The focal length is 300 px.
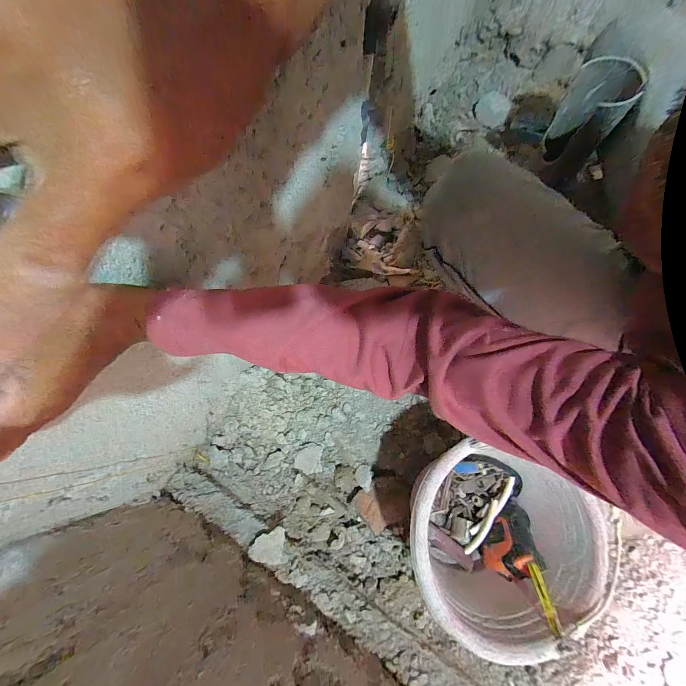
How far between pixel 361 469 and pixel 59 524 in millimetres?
410

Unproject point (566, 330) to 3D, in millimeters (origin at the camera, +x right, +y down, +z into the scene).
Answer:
(274, -15, 374)

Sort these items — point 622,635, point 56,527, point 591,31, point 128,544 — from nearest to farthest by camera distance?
point 56,527
point 128,544
point 622,635
point 591,31

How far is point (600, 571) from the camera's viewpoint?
38.8 cm

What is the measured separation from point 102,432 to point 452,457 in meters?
0.40

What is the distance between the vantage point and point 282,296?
0.26 m

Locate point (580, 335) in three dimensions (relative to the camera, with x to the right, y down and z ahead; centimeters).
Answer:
(28.7, -0.9, 36.7)

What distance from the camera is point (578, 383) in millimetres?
201

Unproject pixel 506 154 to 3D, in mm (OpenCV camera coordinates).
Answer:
(413, -476, 768)

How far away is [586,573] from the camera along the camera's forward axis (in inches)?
15.47

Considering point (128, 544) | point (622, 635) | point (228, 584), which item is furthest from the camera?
point (622, 635)

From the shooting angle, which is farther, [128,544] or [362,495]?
[362,495]

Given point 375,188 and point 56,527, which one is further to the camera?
point 375,188

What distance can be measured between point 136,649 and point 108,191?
0.37 meters

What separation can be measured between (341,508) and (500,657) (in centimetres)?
28.8

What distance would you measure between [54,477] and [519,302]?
1.775 feet

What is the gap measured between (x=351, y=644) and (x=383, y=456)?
0.26 metres

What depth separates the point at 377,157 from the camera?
0.69 meters

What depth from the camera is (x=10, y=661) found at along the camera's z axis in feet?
0.68

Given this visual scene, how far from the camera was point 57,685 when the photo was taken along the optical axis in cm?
20.9

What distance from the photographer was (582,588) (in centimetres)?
38.6

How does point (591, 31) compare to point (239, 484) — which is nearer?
point (239, 484)

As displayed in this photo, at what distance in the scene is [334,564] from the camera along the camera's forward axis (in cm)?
52.0
